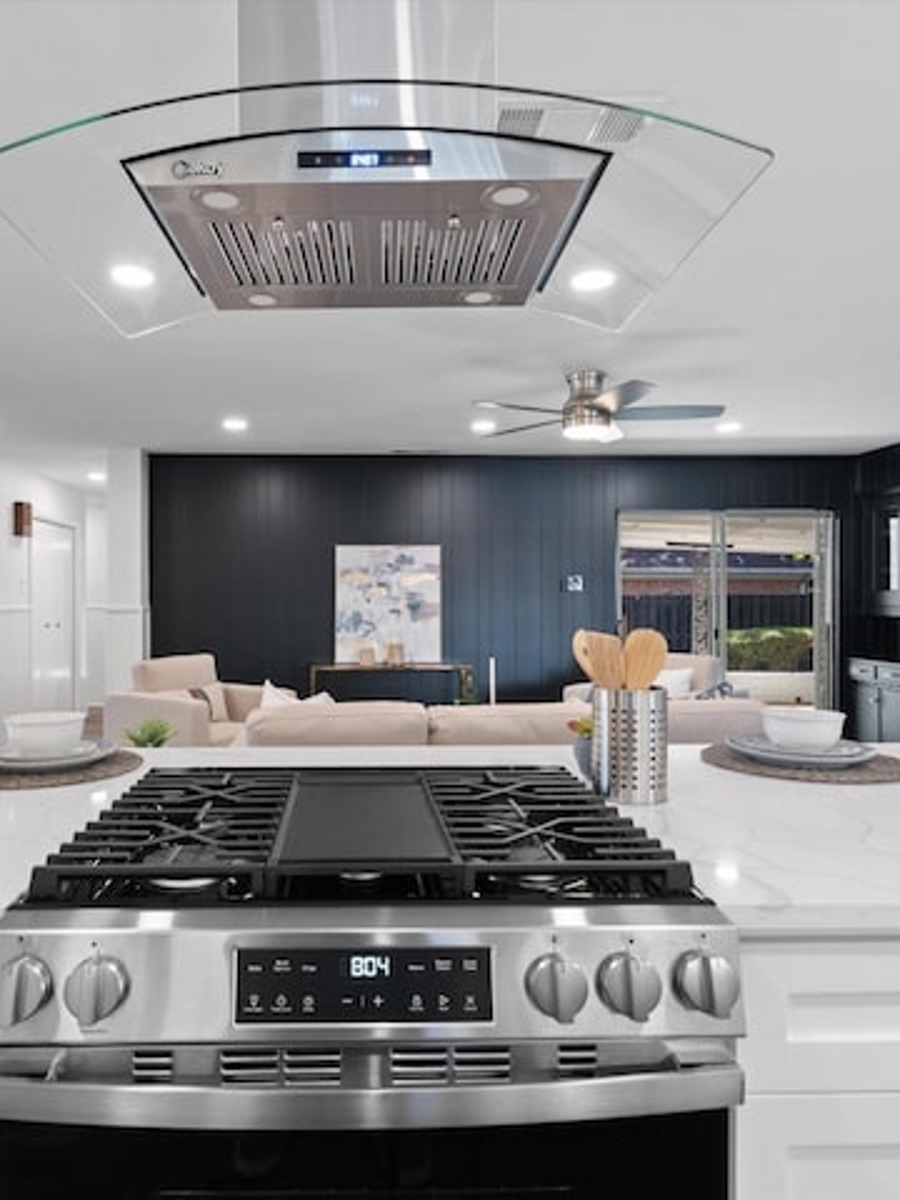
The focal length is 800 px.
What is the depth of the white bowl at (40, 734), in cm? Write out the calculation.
Edges: (4, 735), (83, 732)
Actual size ≈ 14.3 cm
Size in pixels = sqrt((83 - 4)^2 + (735 - 732)^2) = 79 px
Depth = focal length * actual size / size in pixels = 800 * 14.3 / 79 = 144.8 cm
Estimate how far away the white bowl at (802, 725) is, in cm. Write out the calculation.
Edges: (760, 724), (843, 730)
Actual size ≈ 15.4 cm
Size in pixels = sqrt((843 - 760)^2 + (730 - 724)^2) = 83 px
Depth = focal length * actual size / size in pixels = 800 * 15.4 / 83 = 148.4 cm
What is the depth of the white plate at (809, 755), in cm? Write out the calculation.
Edges: (723, 745), (877, 757)
Actual size ≈ 27.9 cm
Size in pixels = sqrt((877 - 723)^2 + (757 - 745)^2) = 154 px
Depth = focal length * actual size / size in pixels = 800 * 27.9 / 154 = 144.9 cm
